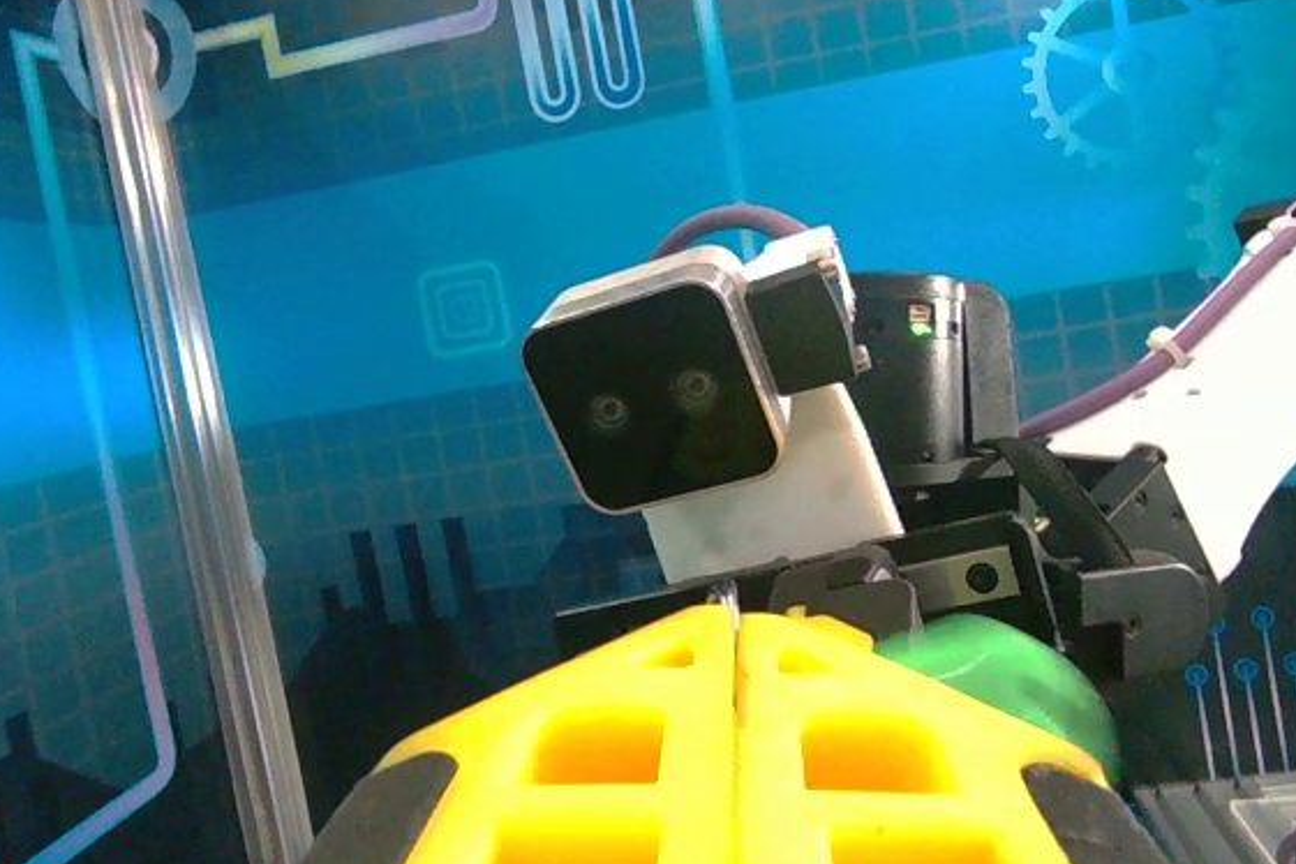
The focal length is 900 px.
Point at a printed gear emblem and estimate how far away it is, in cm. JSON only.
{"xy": [1130, 72], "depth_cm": 67.5}
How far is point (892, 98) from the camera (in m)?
0.695
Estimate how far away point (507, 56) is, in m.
0.728
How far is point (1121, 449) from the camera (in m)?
0.298
